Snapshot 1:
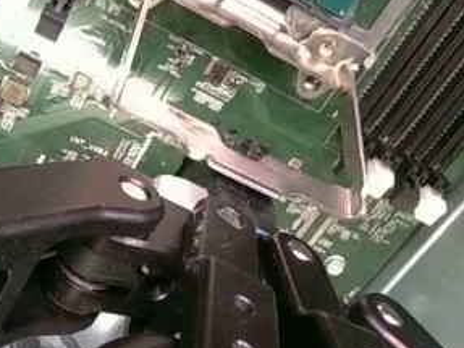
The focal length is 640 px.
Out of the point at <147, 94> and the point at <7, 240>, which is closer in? the point at <7, 240>
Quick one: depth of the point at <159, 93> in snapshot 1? about 0.194 m
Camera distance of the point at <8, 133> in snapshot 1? about 0.196 m
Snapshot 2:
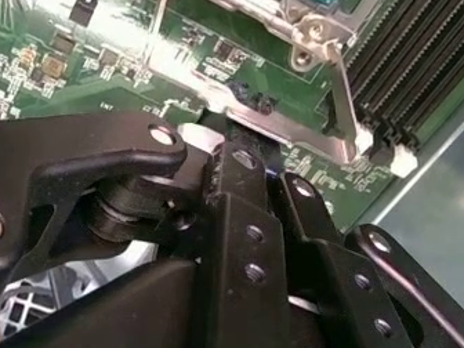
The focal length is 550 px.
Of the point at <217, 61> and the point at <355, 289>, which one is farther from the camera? the point at <217, 61>
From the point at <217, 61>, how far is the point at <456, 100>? about 0.090 m
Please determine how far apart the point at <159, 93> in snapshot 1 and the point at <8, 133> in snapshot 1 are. about 0.049 m
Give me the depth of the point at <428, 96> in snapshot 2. about 0.203 m
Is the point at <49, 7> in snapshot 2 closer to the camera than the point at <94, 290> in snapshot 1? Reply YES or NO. NO
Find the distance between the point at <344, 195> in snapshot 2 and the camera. about 0.231 m
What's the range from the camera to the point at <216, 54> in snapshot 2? about 0.192 m
